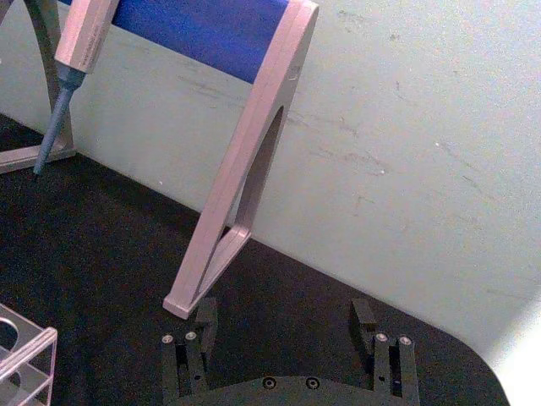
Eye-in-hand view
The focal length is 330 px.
How much more remote from the camera is the point at column 269, row 215 than the point at column 539, row 117 (centimetres)? Leave out the unit.

11.4

Do you see a rack anywhere? (Y/N)

Y

distance camera the point at column 150, row 334
I need it in centimetres. Leave out the unit.

27.1

